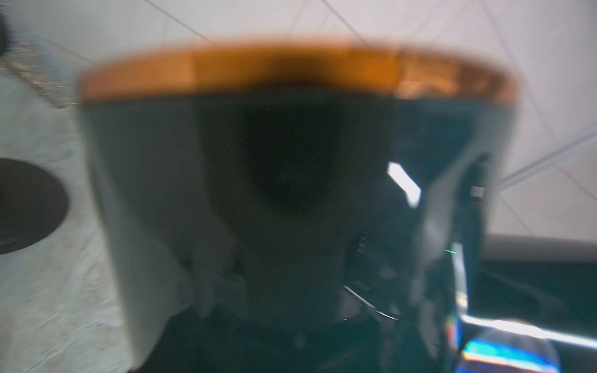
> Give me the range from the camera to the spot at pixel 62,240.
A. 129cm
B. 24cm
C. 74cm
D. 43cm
B
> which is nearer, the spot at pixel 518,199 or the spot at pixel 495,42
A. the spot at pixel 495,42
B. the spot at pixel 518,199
A
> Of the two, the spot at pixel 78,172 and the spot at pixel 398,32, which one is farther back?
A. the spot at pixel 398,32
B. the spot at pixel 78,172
A
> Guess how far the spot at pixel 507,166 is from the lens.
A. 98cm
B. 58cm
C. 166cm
B
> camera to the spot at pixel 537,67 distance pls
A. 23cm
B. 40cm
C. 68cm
B
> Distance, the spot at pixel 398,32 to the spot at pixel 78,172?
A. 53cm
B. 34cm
A
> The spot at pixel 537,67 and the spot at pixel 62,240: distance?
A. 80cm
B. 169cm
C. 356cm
A
